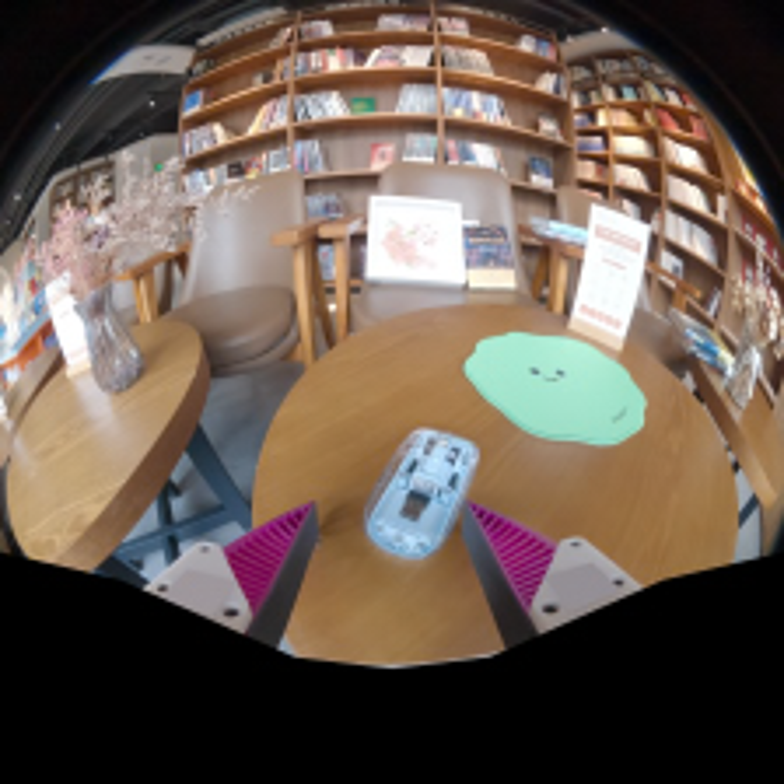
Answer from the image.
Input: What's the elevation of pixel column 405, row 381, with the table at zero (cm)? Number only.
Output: 0.0
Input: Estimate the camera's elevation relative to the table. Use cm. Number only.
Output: 19.8
